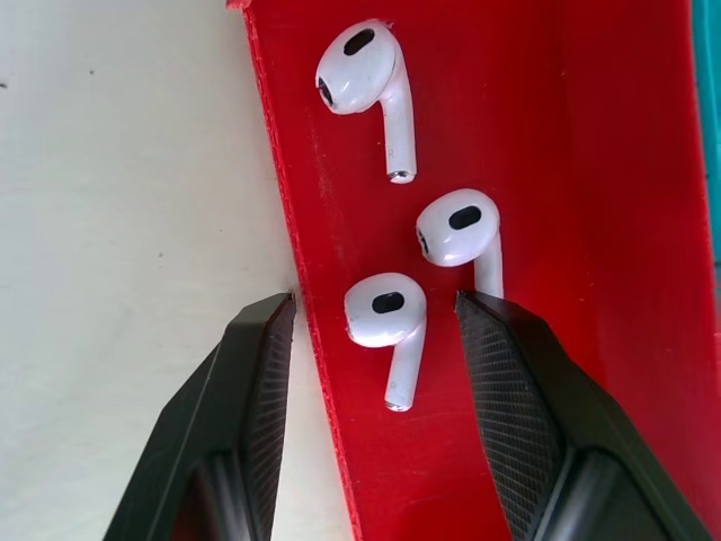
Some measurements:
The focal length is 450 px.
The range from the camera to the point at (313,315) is 10.6 centimeters.
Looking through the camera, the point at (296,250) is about 10.4 centimeters away.
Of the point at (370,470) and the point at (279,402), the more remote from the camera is the point at (370,470).
